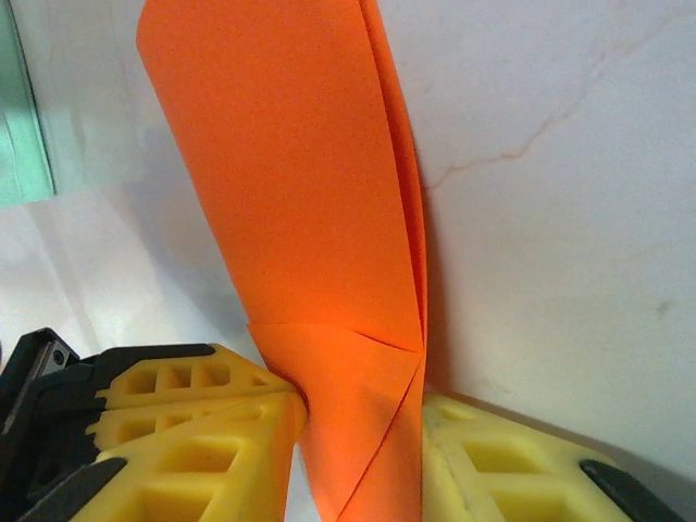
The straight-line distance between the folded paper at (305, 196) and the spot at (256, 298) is 0.056 meters.
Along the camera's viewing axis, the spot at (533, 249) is 0.068 meters out.
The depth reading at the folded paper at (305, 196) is 0.107 meters.
